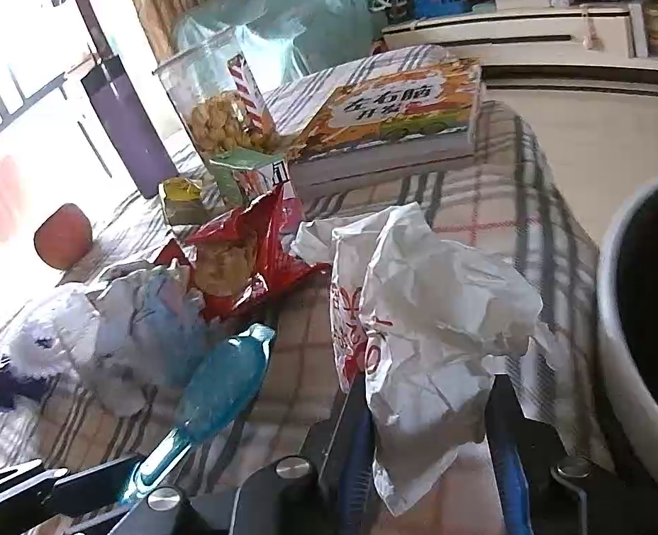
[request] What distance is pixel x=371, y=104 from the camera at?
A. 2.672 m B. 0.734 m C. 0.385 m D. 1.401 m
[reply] C. 0.385 m
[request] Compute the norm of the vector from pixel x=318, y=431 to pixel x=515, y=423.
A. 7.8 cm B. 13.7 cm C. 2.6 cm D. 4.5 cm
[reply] D. 4.5 cm
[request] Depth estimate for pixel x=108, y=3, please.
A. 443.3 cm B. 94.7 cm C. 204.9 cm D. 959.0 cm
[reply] C. 204.9 cm
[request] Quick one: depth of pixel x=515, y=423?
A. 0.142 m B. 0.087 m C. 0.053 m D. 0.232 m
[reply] B. 0.087 m
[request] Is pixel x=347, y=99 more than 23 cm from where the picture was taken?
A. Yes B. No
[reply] A. Yes
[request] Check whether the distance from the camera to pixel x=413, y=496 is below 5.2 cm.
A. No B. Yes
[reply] A. No
